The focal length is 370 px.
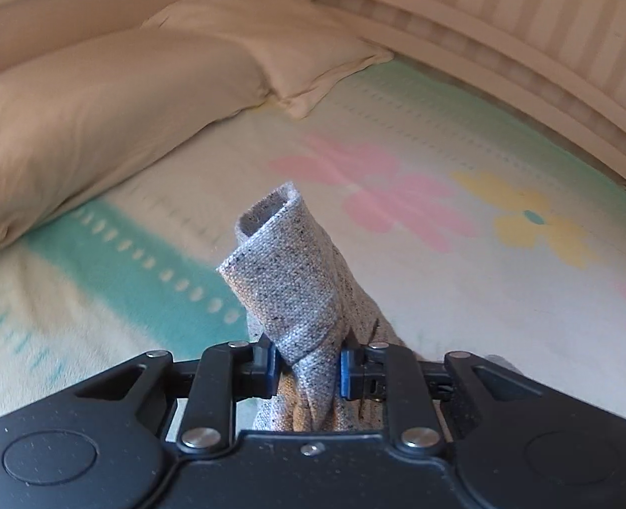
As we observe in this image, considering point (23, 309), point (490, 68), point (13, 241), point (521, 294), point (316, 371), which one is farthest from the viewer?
point (490, 68)

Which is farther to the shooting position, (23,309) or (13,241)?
(13,241)

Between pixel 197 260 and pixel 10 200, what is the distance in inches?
7.59

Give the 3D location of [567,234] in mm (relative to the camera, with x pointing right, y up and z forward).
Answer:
(487, 34, 598)

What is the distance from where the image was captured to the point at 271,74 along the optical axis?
593mm

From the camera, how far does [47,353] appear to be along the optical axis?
0.230 m

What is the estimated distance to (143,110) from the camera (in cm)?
37.9

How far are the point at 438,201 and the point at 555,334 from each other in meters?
0.260

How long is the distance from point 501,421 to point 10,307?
34.4 cm

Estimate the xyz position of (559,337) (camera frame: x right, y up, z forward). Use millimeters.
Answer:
(320, -111, 403)

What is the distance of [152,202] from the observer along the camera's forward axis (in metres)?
0.377

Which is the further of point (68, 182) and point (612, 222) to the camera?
point (612, 222)

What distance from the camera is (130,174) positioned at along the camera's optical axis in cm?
38.8

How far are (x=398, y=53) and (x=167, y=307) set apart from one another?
108.4 cm

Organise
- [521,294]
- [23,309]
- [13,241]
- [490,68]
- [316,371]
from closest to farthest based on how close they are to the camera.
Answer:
1. [316,371]
2. [23,309]
3. [13,241]
4. [521,294]
5. [490,68]

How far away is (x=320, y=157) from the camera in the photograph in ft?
1.734

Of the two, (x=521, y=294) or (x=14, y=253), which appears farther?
(x=521, y=294)

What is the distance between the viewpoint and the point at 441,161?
2.070 ft

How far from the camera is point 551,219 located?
61.7 centimetres

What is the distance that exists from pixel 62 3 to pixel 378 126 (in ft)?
2.017

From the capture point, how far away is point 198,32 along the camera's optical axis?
0.535 metres

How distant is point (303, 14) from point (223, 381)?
0.990 metres

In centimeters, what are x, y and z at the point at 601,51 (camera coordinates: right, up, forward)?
(89.4, 61.6, 76.6)
